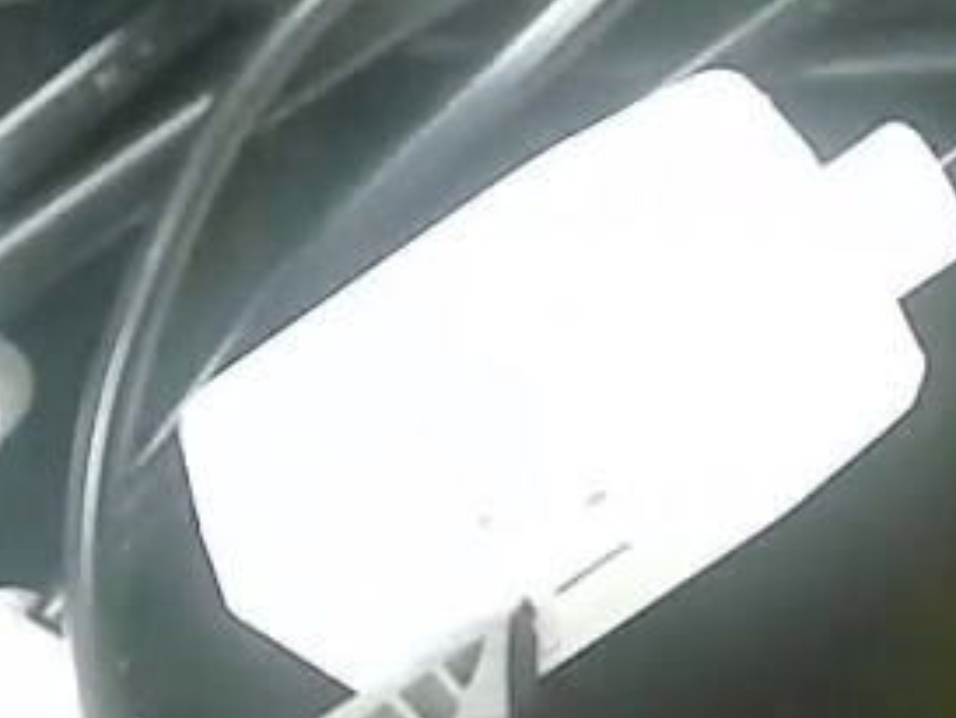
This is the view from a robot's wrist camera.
Is the white plug near (579, 380)'s width bigger than 0.6 inches? Return JSON.

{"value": true}

